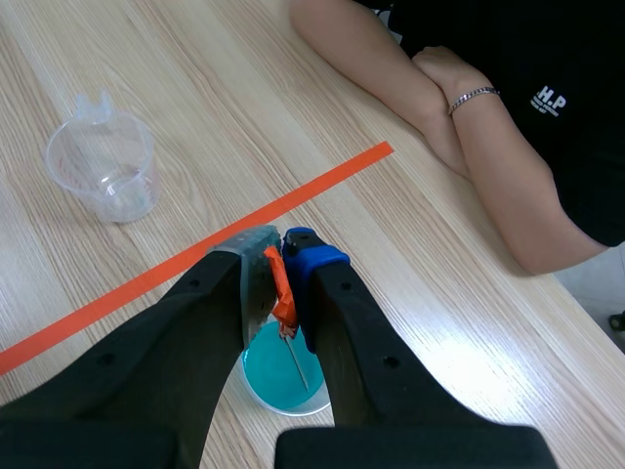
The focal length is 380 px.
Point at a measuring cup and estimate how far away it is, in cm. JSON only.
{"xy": [99, 158], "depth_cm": 41.9}
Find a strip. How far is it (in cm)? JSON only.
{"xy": [24, 351], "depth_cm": 35.9}
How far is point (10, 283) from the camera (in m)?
0.379
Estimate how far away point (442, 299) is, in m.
0.445
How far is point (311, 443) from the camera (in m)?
0.045
